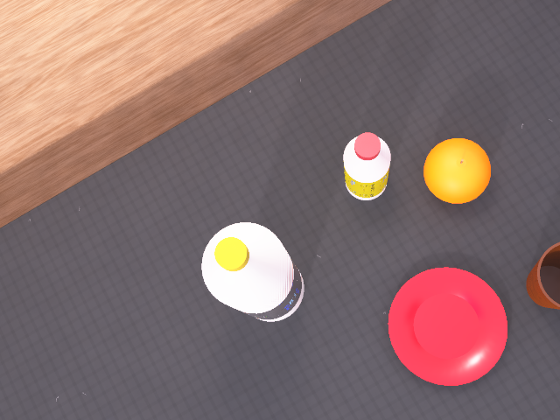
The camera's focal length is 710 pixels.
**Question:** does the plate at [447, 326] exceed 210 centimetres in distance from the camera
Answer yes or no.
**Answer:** no

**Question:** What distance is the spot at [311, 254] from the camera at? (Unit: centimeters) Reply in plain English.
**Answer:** Along the camera's viewing axis, the spot at [311, 254] is 95.5 centimetres out.

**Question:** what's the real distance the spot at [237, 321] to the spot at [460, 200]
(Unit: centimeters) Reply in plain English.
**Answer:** The real-world distance between the spot at [237, 321] and the spot at [460, 200] is approximately 33.0 centimetres.

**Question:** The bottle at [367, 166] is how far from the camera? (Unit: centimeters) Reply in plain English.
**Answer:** The bottle at [367, 166] lies at roughly 83.7 centimetres from the camera.

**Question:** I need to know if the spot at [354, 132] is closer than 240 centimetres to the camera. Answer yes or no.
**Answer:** yes

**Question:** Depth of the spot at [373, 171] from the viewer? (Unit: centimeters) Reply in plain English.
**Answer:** The spot at [373, 171] appears at a camera distance of 84.3 centimetres.

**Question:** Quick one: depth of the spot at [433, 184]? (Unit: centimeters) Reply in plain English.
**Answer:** The camera is separated from the spot at [433, 184] by 90.1 centimetres.

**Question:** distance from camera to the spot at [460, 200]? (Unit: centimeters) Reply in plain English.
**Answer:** Looking through the camera, the spot at [460, 200] is about 90.2 centimetres away.

